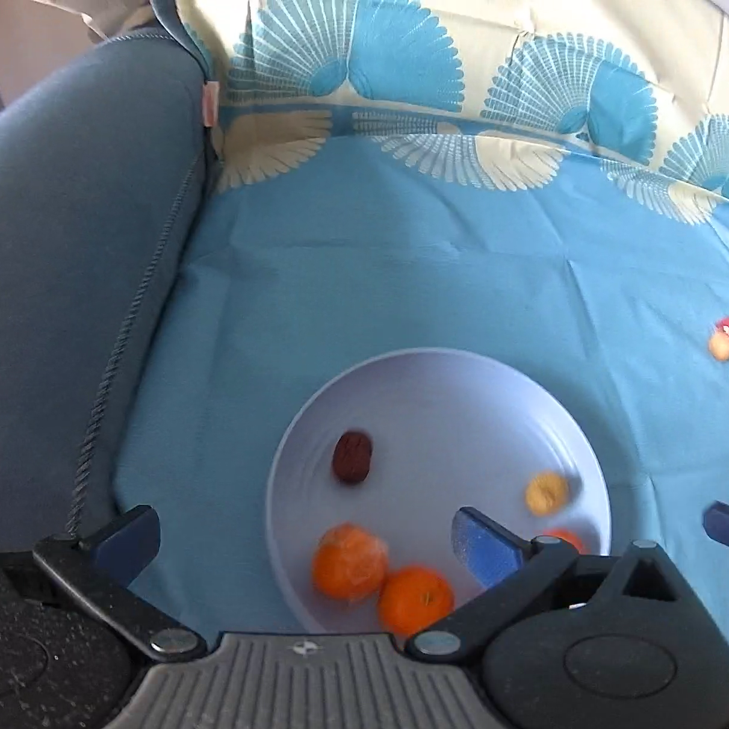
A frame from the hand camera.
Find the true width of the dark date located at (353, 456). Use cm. 2.2 centimeters
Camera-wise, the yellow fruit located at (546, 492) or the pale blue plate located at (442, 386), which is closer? the yellow fruit
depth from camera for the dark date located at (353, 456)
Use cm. 24.7 centimeters
